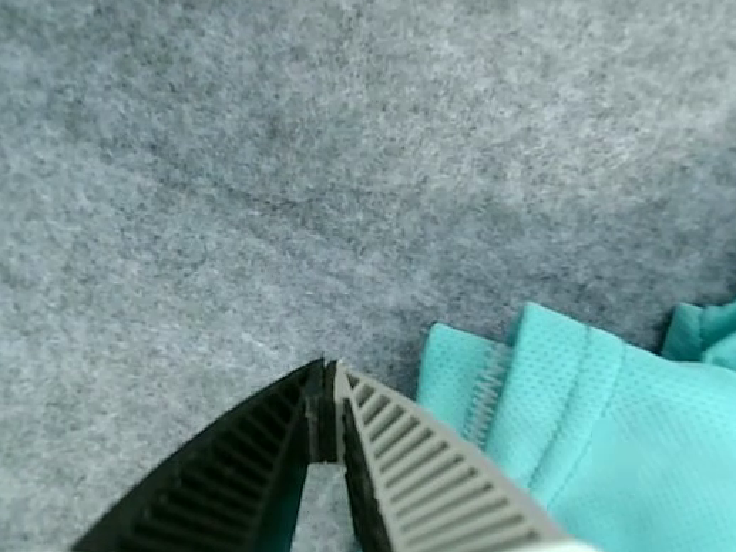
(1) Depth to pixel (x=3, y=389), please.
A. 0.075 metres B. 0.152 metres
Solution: B.
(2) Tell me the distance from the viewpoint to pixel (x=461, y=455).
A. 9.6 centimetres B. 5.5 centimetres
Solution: A.
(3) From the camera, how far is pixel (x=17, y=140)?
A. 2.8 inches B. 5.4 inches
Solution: B.
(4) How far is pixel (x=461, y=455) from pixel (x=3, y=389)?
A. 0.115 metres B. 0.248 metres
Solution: A.
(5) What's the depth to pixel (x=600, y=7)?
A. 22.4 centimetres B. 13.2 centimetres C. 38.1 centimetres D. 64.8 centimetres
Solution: B.
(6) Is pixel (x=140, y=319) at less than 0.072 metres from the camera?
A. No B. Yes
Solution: A.
